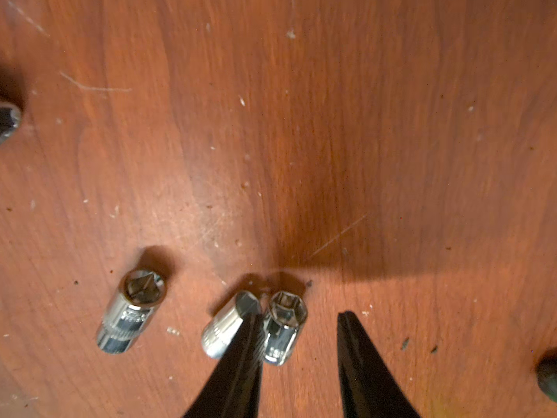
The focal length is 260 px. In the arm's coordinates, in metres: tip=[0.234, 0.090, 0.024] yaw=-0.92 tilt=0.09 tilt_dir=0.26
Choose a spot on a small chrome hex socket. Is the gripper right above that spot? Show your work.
Small chrome hex socket: pixel (285, 326)
Going straight down, the gripper lands at: (306, 312)
Gap right in the image ~ -0.009 m
Gap up in the image ~ 0.000 m
Image right, in the arm's axes = (cos(yaw), sin(yaw)) = (cos(-0.92), sin(-0.92)) = (0.606, -0.796)
Image up, in the arm's axes = (-sin(yaw), cos(yaw)) = (0.796, 0.606)
Move = gap right * image right + gap up * image up = -0.009 * (0.606, -0.796) + 0.000 * (0.796, 0.606) = (-0.005, 0.007) m
New position = tip + move = (0.234, 0.090) + (-0.005, 0.007) = (0.229, 0.097) m
Distance to move = sqrt((-0.005)**2 + 0.007**2) = 0.009 m
Lined up (within 0.02 m)? 0.009 < 0.02, so yes
